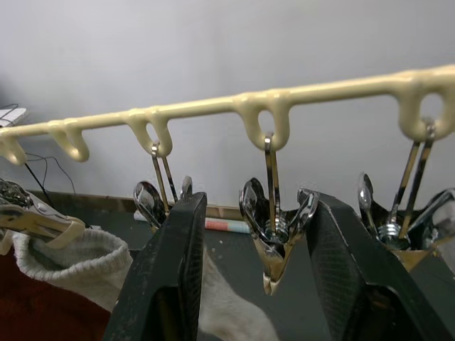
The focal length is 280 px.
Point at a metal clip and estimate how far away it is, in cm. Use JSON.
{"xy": [275, 229], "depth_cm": 10.2}
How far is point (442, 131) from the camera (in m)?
0.086
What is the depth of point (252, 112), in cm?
9.5
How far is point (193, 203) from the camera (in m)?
0.087
